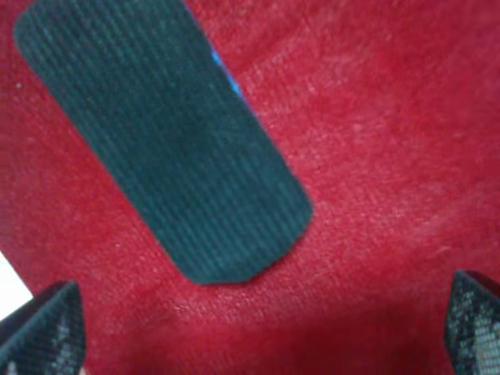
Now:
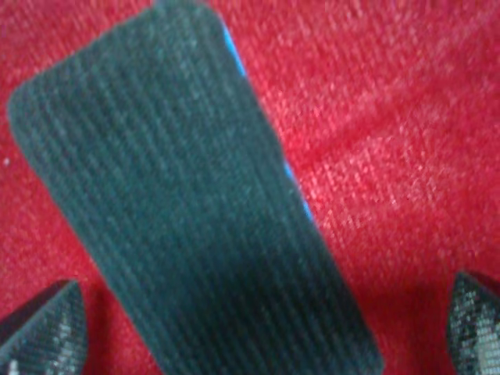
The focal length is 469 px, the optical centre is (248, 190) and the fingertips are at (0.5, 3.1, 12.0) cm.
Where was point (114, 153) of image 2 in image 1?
[85, 47]
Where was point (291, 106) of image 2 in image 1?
[221, 21]
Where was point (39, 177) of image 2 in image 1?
[39, 76]
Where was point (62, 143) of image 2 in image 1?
[51, 46]
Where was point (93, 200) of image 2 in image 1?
[77, 86]
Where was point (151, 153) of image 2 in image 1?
[110, 45]
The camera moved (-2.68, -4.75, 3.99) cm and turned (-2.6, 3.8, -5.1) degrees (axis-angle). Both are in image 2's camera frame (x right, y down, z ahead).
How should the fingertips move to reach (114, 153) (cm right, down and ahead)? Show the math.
Match in image 1: (85, 47)
Lens distortion: small
With the camera's turn undone = (85, 47) rotated by (2.6, -3.8, 5.1) degrees = (61, 3)
Disparity in y = 3 - 153 = -150 px
Pixels from centre = 3 - 190 = -187 px
Depth = (focal length * move down - pixels from centre * move ahead) / disparity = (469 * (-4.75) - (-187) * 3.99) / (-150) = (-2227.75 - (-746.13)) / (-150) = -1481.62 / (-150) = 9.9 cm
Right of the camera = (x - centre x) * depth / focal length = (114 - 248) * 9.9 / 469 = -2.8 cm
Down from the camera = (y - centre y) * depth / focal length = (153 - 190) * 9.9 / 469 = -0.8 cm
Offset = (right, down, depth) - fingertips = (-2.8, -0.8, 9.9) - (0.5, 3.1, 12.0) = (-3.3, -3.9, -2.1) cm
Between the fingers? no
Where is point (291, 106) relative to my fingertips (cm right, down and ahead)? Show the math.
Match in image 1: (221, 21)
Lens distortion: small
With the camera's turn undone = (221, 21) rotated by (2.6, -3.8, 5.1) degrees = (205, -8)
Disparity in y = -8 - 106 = -114 px
Pixels from centre = -8 - 190 = -198 px
Depth = (focal length * move down - pixels from centre * move ahead) / disparity = (469 * (-4.75) - (-198) * 3.99) / (-114) = (-2227.75 - (-790.02)) / (-114) = -1437.73 / (-114) = 12.6 cm
Right of the camera = (x - centre x) * depth / focal length = (291 - 248) * 12.6 / 469 = 1.2 cm
Down from the camera = (y - centre y) * depth / focal length = (106 - 190) * 12.6 / 469 = -2.3 cm
Offset = (right, down, depth) - fingertips = (1.2, -2.3, 12.6) - (0.5, 3.1, 12.0) = (0.7, -5.4, 0.6) cm
Between the fingers? no
